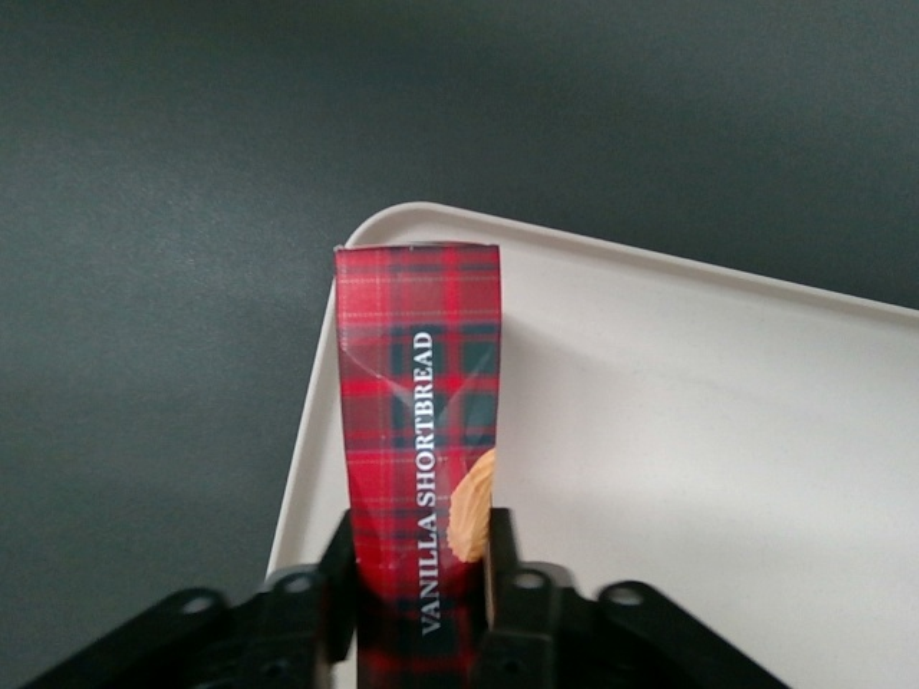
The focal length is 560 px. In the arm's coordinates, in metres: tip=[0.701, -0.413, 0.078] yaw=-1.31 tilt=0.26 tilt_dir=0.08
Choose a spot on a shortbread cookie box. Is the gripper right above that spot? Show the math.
Shortbread cookie box: pixel (421, 431)
Where the gripper would land: (422, 530)
Error right in the picture ≈ 0.001 m
Error up in the picture ≈ 0.031 m
Picture right, in the arm's axes = (cos(yaw), sin(yaw)) = (cos(-1.31), sin(-1.31)) = (0.258, -0.966)
Picture up, in the arm's axes = (-sin(yaw), cos(yaw)) = (0.966, 0.258)
Move = error right · picture right + error up · picture up = 0.001 · (0.258, -0.966) + 0.031 · (0.966, 0.258) = (0.030, 0.007) m
Goal = tip + move = (0.701, -0.413) + (0.030, 0.007) = (0.731, -0.406) m
Length of the move = √(0.030² + 0.007²) = 0.031 m
Lined up (within 0.02 m)? 0.031 ≥ 0.02, so no
